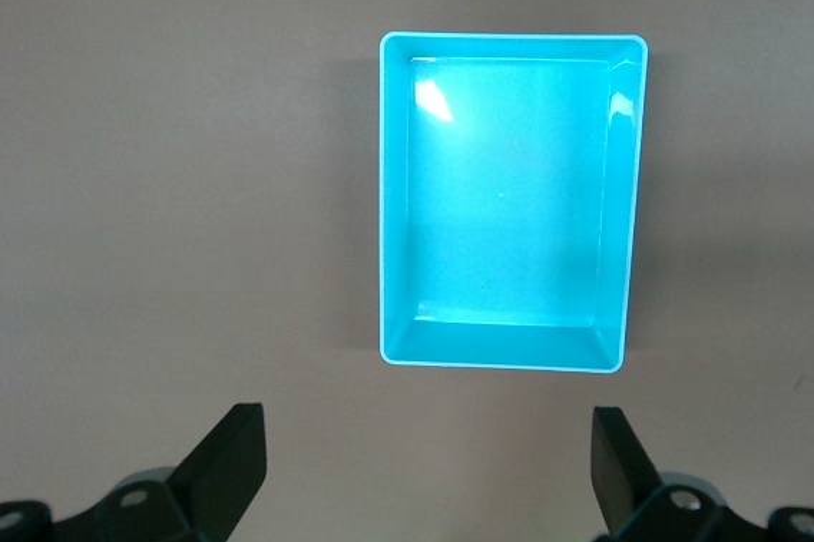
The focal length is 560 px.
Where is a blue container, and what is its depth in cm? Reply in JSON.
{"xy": [510, 132], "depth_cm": 61.3}
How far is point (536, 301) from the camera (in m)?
0.646
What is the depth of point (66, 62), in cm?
62.1
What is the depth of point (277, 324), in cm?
66.7
